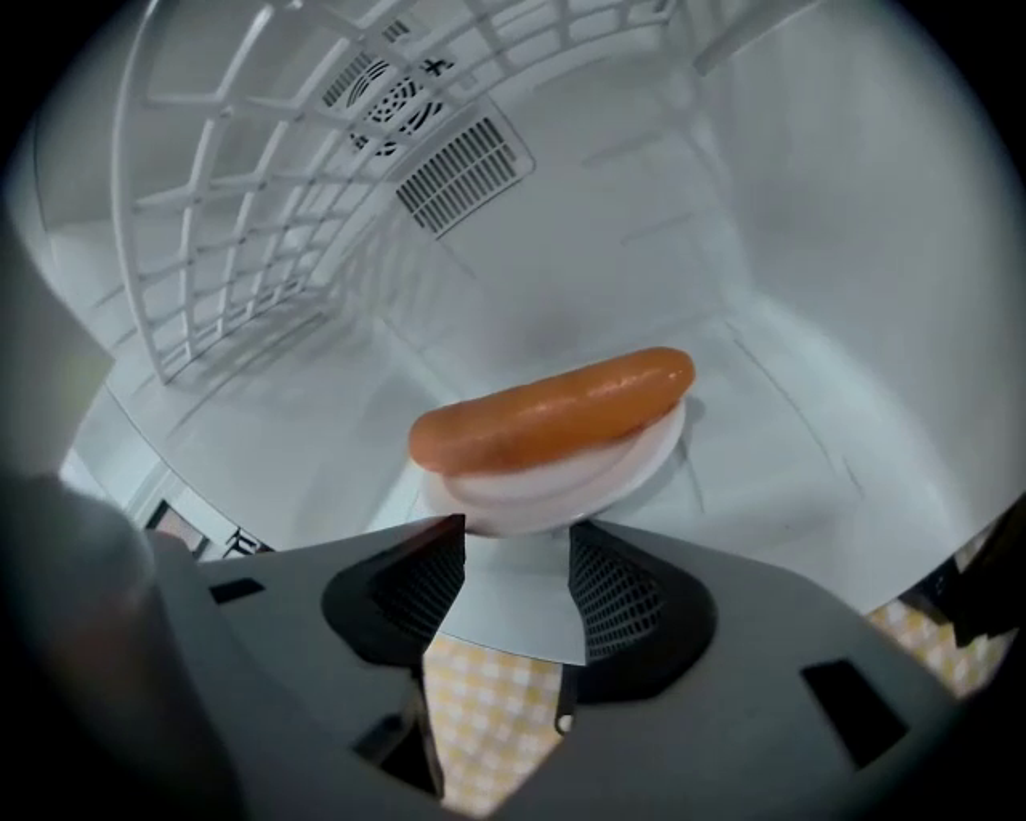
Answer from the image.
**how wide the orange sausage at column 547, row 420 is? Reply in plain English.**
Best guess: 3.9 centimeters.

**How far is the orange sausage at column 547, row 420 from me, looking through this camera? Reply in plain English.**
It's about 11.4 centimeters away.

